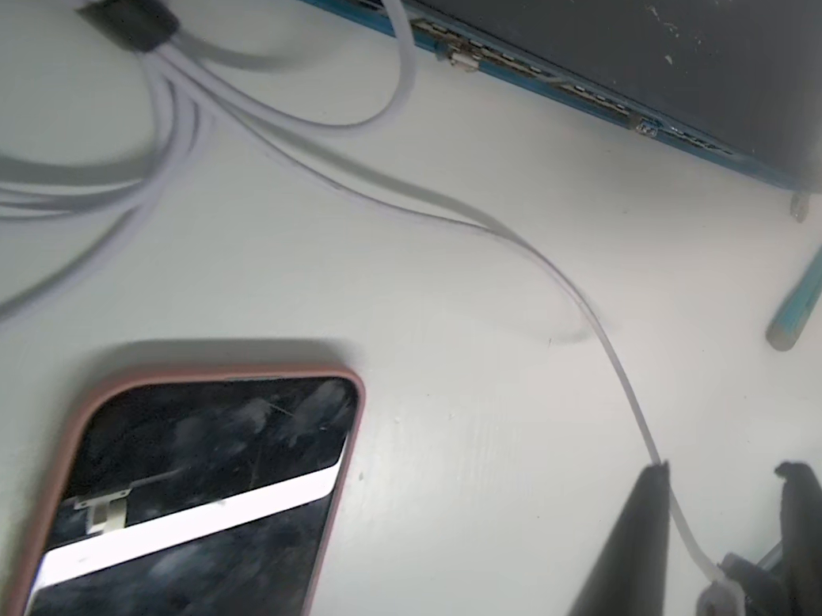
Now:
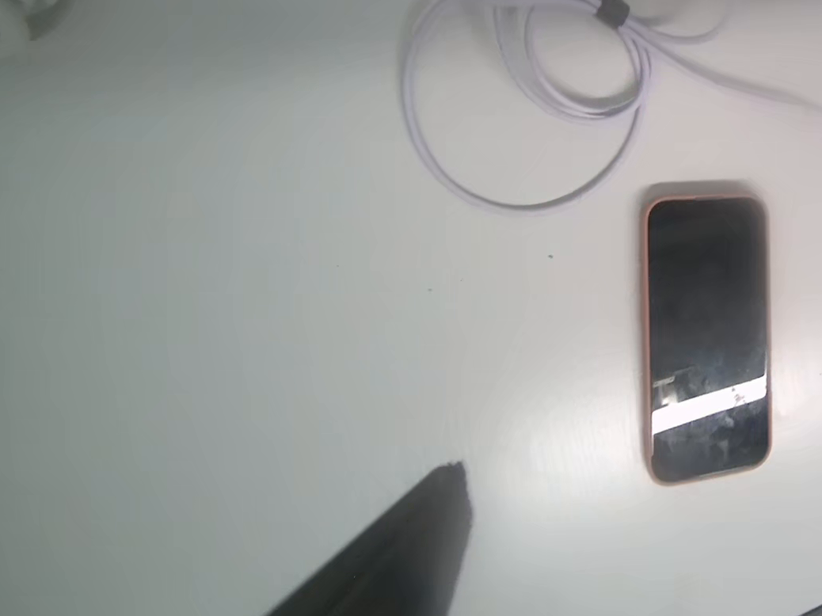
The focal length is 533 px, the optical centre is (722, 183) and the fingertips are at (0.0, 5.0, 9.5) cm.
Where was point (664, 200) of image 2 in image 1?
[141, 385]
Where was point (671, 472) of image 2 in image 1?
out of view
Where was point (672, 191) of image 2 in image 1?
[167, 365]
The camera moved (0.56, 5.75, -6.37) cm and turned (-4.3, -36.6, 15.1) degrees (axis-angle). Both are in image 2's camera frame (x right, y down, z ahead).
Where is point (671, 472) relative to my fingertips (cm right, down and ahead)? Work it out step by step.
Same point in image 1: out of view, so can't triangulate
Depth by eye: about 29.3 cm
Right of the camera: about -2.9 cm
Down from the camera: about 14.9 cm
From the fingertips = (right, down, depth) - fingertips = (-2.9, 14.9, 29.3) - (0.0, 5.0, 9.5) = (-2.9, 9.9, 19.8) cm
Would closing now pinch that exact spot? no
